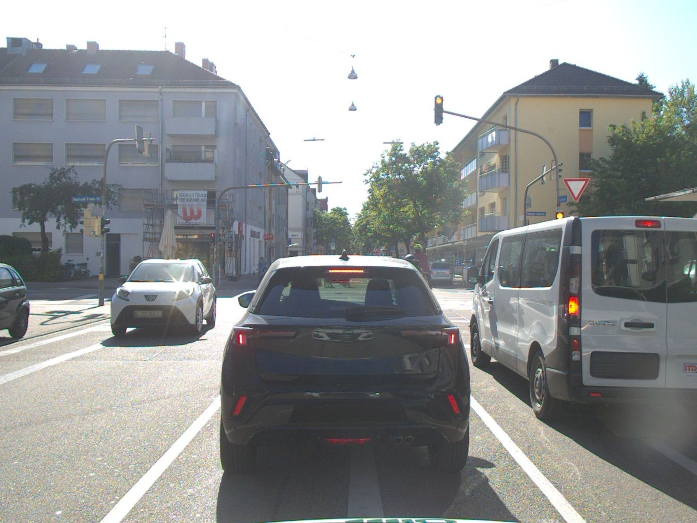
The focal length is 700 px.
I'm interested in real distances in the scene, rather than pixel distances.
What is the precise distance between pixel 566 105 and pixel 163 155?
27.1m

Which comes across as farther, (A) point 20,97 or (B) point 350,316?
(A) point 20,97

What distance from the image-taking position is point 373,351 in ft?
15.0

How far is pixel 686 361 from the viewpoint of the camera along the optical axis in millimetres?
6262

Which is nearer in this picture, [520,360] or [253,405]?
[253,405]

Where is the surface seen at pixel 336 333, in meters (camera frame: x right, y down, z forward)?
(-0.08, 0.45, 4.62)

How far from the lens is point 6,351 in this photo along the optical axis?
12343mm

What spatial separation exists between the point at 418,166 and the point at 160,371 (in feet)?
169

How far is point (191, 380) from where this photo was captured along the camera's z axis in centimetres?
903

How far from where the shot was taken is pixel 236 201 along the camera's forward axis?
157ft

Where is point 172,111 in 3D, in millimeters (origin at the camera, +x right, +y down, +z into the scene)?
(-11695, -9541, 47078)

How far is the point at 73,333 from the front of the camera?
598 inches

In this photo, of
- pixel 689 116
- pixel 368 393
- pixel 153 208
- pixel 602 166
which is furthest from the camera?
pixel 689 116

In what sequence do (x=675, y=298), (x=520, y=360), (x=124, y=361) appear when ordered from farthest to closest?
(x=124, y=361) → (x=520, y=360) → (x=675, y=298)

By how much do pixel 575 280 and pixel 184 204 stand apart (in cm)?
4043

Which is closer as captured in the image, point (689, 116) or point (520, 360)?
point (520, 360)

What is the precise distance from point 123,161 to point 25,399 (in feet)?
137

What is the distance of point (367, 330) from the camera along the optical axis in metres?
4.58

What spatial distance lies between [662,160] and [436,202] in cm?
1917

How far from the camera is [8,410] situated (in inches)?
289

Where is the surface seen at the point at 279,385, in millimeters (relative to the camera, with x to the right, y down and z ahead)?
(-456, 777, 4659)

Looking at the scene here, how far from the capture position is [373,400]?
4.53 m

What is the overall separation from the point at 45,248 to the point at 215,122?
12763mm
